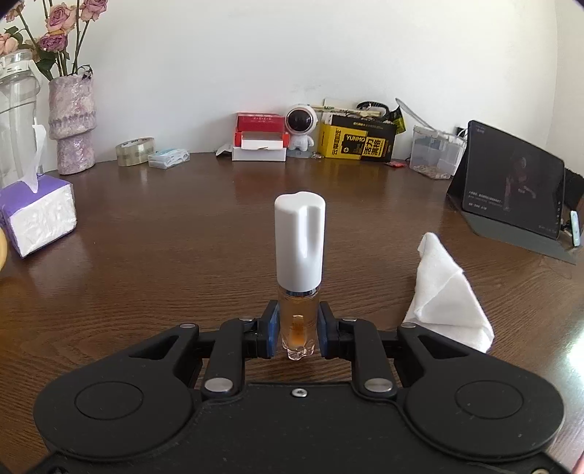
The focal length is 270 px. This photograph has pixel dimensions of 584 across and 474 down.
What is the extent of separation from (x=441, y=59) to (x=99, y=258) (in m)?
0.973

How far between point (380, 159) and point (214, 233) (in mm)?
541

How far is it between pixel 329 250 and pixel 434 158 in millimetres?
522

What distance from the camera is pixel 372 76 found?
0.632 m

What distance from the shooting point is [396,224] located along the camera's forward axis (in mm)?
369

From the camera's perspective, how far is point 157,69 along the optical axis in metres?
0.485

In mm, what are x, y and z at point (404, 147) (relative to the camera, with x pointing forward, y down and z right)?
(720, -272, 306)

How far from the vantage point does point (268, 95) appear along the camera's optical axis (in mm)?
602

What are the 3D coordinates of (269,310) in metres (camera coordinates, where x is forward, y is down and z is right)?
(0.129, 0.034, -0.015)

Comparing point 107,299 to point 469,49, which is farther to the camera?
point 469,49

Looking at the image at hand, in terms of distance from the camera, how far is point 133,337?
0.163 m

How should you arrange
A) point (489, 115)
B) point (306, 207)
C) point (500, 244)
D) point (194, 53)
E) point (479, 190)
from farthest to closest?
point (489, 115) → point (194, 53) → point (479, 190) → point (500, 244) → point (306, 207)

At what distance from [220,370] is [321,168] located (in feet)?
1.761

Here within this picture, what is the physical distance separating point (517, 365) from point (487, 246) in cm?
22.8

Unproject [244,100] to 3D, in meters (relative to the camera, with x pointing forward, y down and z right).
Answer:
(0.593, -0.341, -0.133)

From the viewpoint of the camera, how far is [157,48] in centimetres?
45.6

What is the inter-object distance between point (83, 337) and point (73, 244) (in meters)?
0.157

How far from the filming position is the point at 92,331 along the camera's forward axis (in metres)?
0.157

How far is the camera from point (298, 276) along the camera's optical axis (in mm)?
127

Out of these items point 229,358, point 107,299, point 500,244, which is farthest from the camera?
point 500,244

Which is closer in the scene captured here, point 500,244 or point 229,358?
point 229,358

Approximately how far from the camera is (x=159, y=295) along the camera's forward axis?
0.205 meters

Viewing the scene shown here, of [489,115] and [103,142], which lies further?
[489,115]
